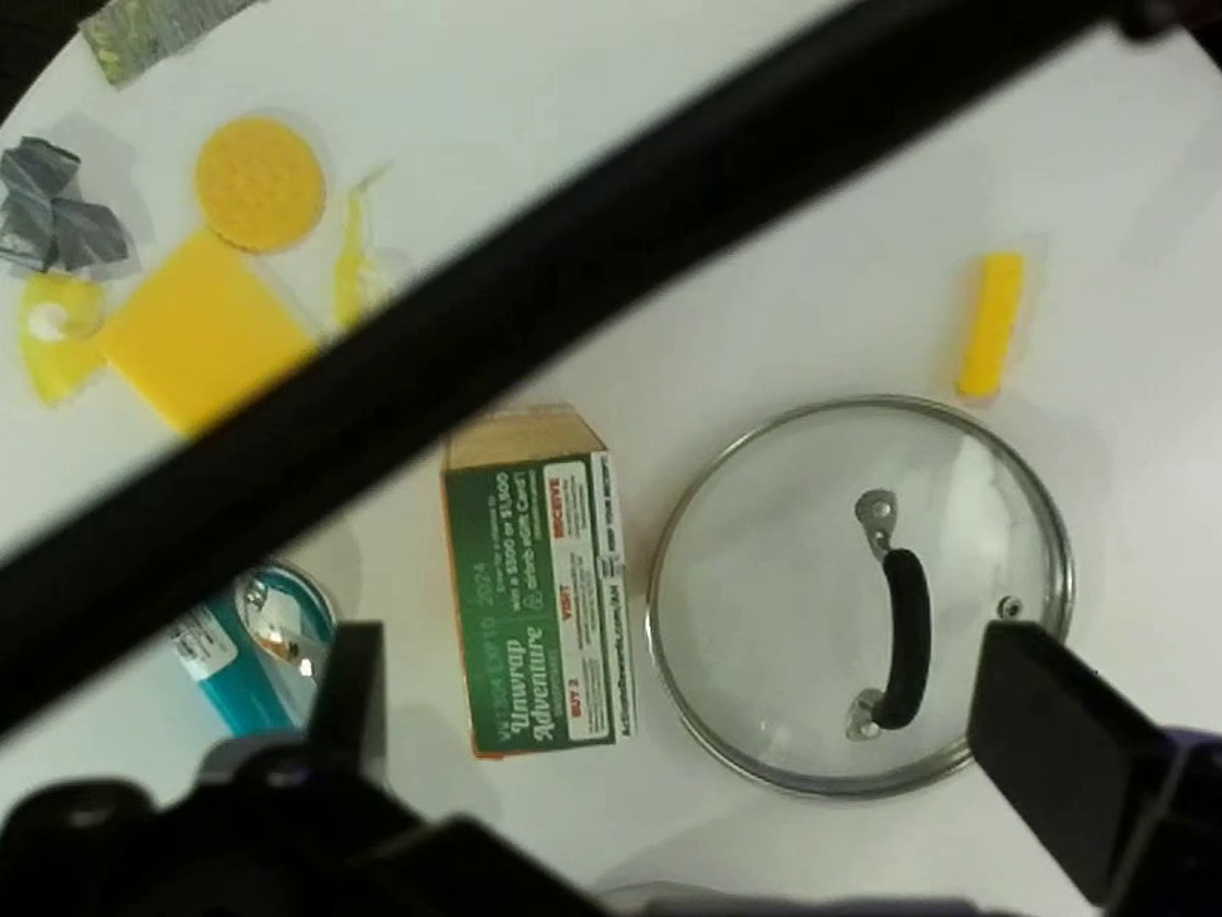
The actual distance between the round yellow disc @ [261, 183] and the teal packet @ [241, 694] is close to 19.5 cm.
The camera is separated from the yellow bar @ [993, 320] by 41.2 cm.
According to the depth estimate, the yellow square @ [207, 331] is 41.9 cm from the camera.
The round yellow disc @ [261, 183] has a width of 4.8 cm.
